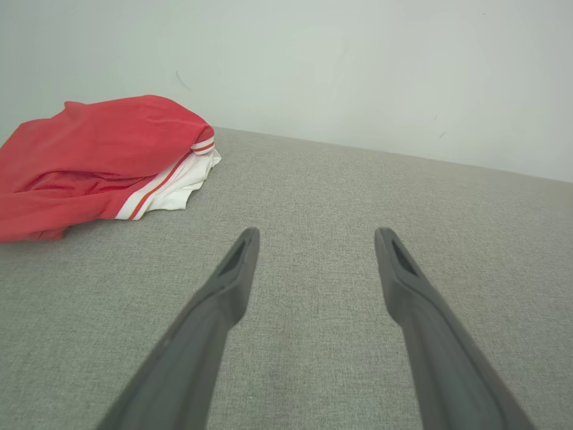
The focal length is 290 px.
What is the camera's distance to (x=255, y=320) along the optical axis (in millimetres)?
214

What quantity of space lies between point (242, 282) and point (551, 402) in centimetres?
25.9

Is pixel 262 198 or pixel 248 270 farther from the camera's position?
pixel 262 198

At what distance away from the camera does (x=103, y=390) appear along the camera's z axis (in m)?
0.179

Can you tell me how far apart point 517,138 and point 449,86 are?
0.222 meters

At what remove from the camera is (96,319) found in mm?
206

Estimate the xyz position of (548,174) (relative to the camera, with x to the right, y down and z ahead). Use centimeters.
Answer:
(65.2, -10.0, 65.4)

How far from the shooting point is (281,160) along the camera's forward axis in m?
0.381

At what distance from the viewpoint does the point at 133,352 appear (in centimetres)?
19.4

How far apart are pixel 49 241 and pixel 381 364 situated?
277mm

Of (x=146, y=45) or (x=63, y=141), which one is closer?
(x=63, y=141)

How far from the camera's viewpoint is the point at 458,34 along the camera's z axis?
19.34 inches

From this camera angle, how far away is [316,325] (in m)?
0.214

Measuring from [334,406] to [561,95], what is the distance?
0.758 metres

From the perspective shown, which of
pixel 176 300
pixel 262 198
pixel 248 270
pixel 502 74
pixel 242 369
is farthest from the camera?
pixel 502 74

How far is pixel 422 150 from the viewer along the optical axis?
0.634m

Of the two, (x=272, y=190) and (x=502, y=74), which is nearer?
(x=272, y=190)

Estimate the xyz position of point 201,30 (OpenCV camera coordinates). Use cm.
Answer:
(-15.2, -33.0, 51.6)

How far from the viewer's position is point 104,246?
249 mm

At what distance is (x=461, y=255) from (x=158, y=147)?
317mm

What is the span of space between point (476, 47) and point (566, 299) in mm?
480

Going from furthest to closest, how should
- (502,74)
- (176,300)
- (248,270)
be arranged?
(502,74) > (176,300) > (248,270)

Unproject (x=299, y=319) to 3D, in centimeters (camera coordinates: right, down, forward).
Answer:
(1.0, 7.7, 21.6)
